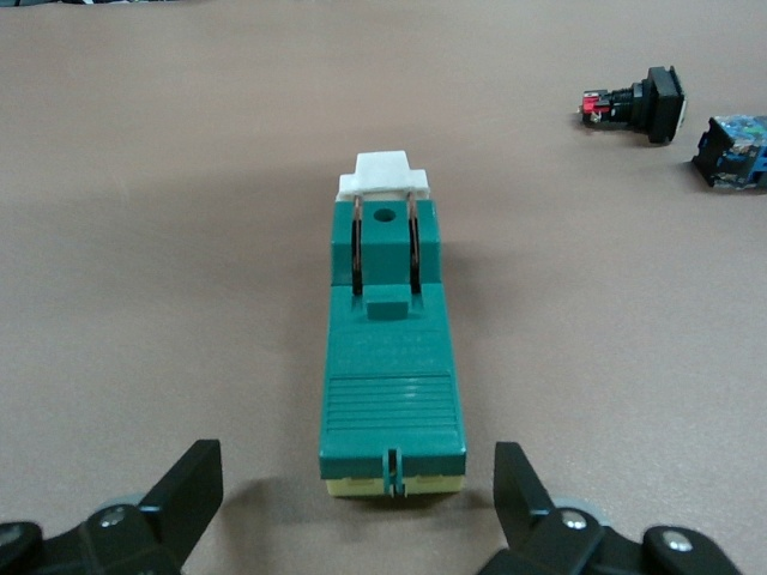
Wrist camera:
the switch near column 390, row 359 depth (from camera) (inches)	6
